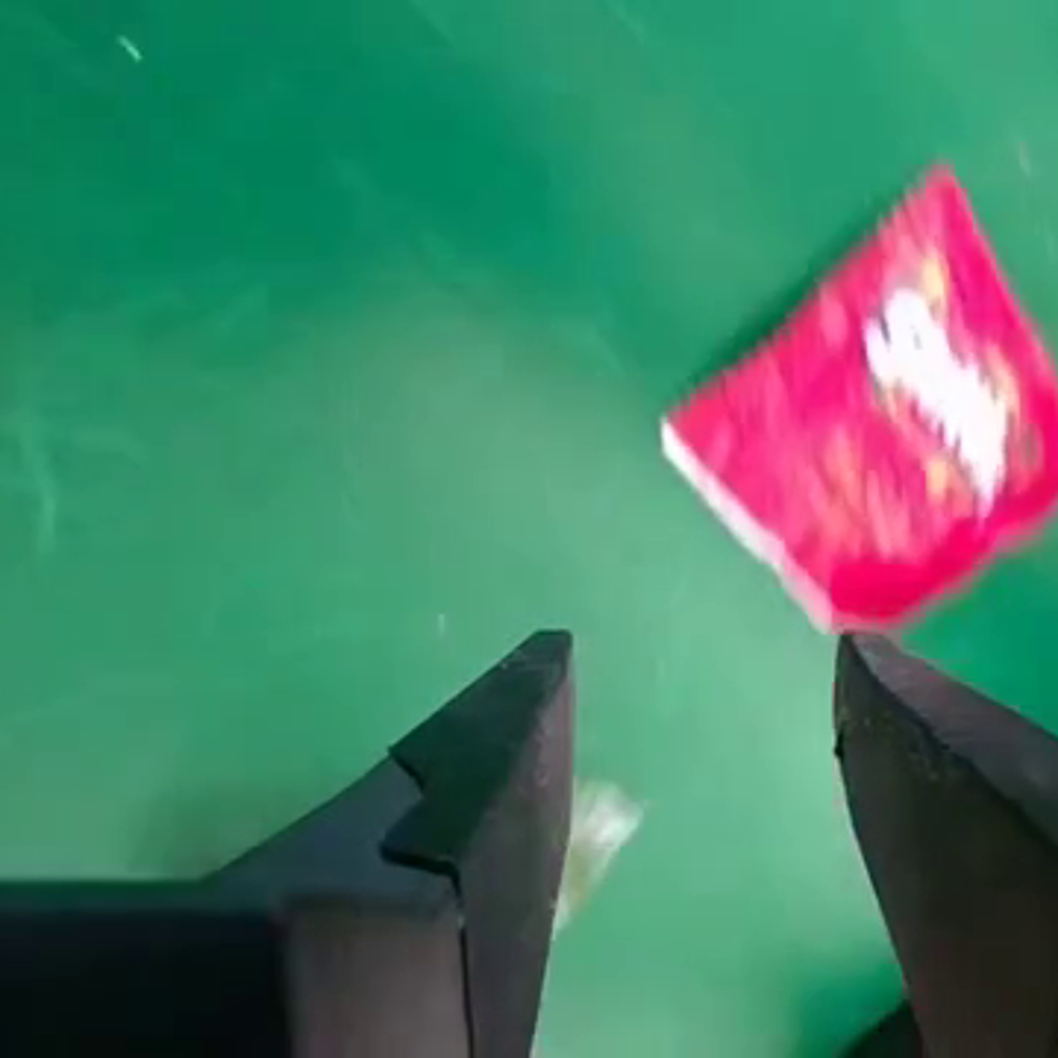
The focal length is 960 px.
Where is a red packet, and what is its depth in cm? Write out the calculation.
Location: (883, 454)
Endpoints: (758, 555), (1021, 315)
Apparent size = sqrt((1021 - 758)**2 + (555 - 315)**2) = 356 px
Actual size ~ 7.4 cm
Depth = focal length * actual size / apparent size = 960 * 7.4 / 356 = 20.0 cm
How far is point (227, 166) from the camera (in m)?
0.14
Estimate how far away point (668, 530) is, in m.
0.20
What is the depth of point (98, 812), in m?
0.18
